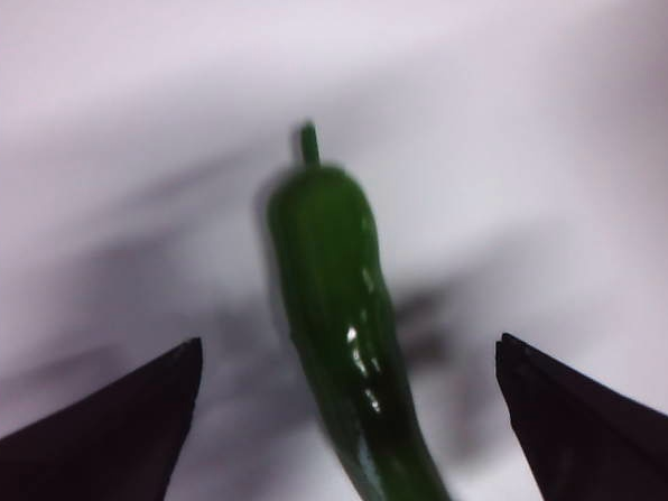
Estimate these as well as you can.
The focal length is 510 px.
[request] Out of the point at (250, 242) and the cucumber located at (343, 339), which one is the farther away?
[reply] the point at (250, 242)
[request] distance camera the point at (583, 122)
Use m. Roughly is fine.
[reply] 0.19 m
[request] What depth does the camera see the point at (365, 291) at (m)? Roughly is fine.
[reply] 0.15 m
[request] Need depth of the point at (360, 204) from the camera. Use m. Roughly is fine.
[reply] 0.16 m
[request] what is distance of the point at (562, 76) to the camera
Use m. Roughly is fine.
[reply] 0.19 m
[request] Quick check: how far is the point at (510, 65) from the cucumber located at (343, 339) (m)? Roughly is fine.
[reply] 0.13 m
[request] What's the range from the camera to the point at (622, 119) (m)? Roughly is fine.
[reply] 0.19 m
